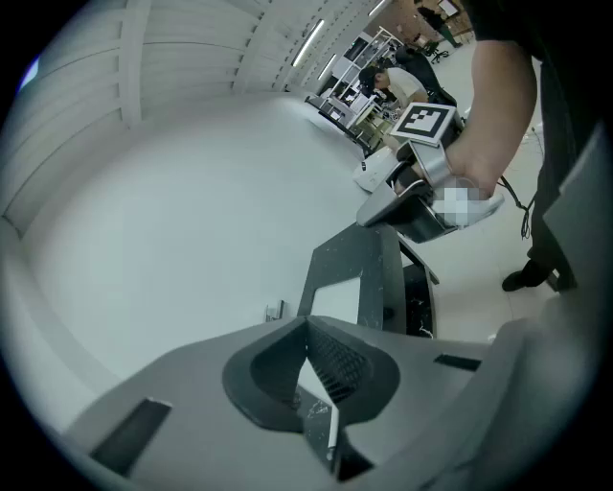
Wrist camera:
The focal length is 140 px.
**Is pixel (352, 213) less than 230 cm from the camera? (yes/no)**
yes

**Is pixel (399, 225) less than 9 cm from the camera? (yes/no)**
no

**Is pixel (376, 223) less than 14 cm from the camera? (yes/no)**
no

**Is pixel (388, 152) less than 70 cm from the camera? (yes/no)**
no

**Is pixel (244, 317) less than 140 cm from the camera? (yes/no)**
yes

**Is pixel (268, 257) less than 220 cm from the camera? (yes/no)**
yes

**Pixel (229, 248) is how far from the camera?**
around 84.4 cm

